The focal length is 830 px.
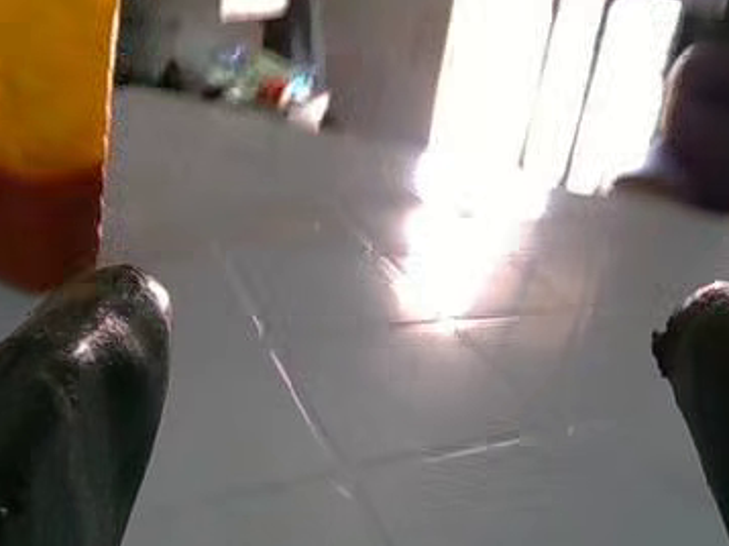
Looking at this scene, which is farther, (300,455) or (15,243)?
(15,243)

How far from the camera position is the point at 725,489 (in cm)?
9.0

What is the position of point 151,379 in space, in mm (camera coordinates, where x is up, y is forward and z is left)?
(-12, 93, 24)

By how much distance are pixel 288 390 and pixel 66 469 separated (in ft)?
0.892

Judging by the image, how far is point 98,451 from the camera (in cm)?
7.8

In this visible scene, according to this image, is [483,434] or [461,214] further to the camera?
[461,214]

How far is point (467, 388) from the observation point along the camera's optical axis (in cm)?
36.7

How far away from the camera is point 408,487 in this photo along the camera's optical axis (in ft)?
0.948

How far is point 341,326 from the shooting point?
0.407m

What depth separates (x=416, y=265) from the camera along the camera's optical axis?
20.01 inches

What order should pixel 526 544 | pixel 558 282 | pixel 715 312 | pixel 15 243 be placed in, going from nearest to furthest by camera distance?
pixel 715 312 → pixel 526 544 → pixel 15 243 → pixel 558 282

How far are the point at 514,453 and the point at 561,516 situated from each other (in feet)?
0.124

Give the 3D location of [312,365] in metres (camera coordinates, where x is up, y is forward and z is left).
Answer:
(-0.041, 0.362, 0.023)

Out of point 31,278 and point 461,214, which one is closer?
point 31,278

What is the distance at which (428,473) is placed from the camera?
299mm

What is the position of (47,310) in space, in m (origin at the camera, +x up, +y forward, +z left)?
(-0.004, 0.086, 0.033)

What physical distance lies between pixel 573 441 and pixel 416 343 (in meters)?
0.095

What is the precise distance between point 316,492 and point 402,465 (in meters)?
0.038

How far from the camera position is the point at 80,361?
7.6 centimetres

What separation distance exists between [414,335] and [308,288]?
0.069m

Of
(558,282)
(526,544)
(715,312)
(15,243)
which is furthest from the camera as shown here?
(558,282)

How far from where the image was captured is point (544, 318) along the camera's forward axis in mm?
459

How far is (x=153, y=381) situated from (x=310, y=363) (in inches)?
10.70
